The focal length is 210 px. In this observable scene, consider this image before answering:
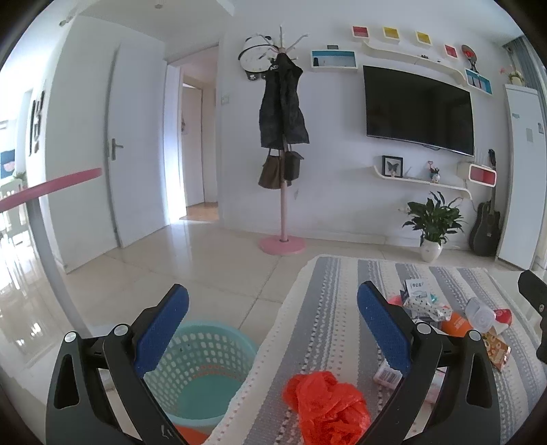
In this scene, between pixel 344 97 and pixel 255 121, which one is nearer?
pixel 344 97

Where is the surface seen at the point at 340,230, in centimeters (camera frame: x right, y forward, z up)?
(57.3, 173.9, -3.5)

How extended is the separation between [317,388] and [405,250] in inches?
67.26

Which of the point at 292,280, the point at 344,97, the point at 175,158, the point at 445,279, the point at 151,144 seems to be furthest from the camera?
the point at 175,158

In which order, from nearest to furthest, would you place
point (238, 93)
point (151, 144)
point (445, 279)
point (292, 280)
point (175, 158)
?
point (445, 279)
point (292, 280)
point (238, 93)
point (151, 144)
point (175, 158)

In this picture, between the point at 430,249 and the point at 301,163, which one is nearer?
the point at 430,249

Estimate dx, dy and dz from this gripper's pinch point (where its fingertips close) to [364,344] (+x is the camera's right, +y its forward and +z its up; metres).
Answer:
(0.158, 0.169, -0.170)

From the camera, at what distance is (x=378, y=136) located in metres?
1.360

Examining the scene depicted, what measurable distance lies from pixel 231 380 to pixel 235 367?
50mm

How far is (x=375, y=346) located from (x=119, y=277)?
1555mm

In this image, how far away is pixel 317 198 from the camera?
5.659 ft

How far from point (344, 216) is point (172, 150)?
6.927 feet

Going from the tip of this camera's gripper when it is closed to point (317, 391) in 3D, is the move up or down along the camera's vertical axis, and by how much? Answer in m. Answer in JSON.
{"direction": "down", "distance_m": 0.159}

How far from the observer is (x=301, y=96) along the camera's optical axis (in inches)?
58.83

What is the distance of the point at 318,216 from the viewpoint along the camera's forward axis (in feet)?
5.797

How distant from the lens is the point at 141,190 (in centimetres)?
183.4

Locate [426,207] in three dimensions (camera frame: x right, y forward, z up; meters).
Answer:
(1.125, 1.250, 0.133)

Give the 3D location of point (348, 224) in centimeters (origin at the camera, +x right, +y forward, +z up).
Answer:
(63.1, 170.8, 1.5)

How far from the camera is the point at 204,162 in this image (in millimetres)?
3318

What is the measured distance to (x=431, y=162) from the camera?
4.334 ft

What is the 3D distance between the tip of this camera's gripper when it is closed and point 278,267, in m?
1.265

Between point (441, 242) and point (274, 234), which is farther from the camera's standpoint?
point (274, 234)

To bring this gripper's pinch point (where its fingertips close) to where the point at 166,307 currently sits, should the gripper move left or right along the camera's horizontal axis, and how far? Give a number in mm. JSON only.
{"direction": "left", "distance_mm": 50}

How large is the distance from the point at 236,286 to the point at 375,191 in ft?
4.197

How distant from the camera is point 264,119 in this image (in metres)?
1.222

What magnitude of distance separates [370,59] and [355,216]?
1394 millimetres

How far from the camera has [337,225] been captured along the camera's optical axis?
5.701 ft
